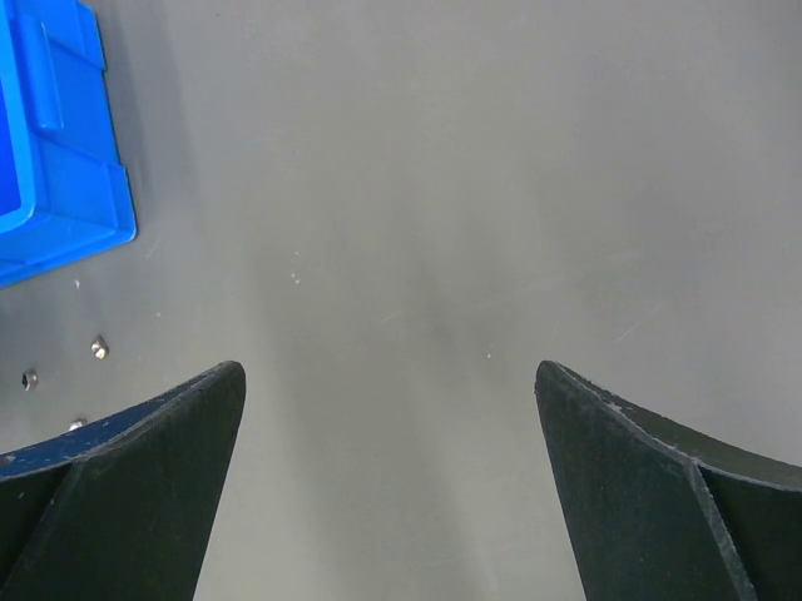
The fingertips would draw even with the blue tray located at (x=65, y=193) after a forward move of 16.4 centimeters.
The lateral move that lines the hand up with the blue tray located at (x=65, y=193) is 20.1 centimeters left.
